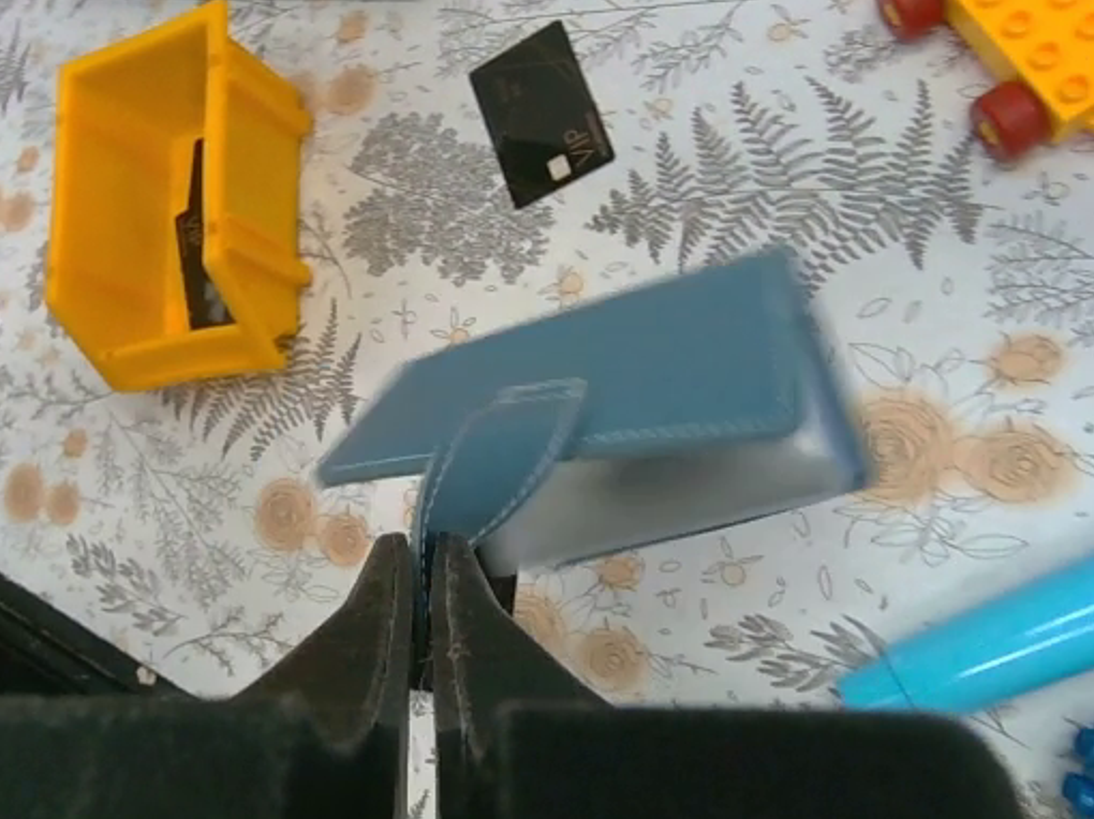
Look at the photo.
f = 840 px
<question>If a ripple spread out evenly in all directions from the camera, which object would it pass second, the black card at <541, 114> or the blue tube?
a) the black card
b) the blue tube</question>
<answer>a)</answer>
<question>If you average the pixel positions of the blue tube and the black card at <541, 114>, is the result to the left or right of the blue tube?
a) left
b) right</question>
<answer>a)</answer>
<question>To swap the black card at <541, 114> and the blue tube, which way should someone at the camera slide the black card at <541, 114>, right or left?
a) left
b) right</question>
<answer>b)</answer>
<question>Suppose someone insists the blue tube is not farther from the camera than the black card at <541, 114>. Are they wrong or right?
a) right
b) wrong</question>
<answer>a)</answer>
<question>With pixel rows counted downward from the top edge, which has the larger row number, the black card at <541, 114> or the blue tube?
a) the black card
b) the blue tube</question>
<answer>b)</answer>
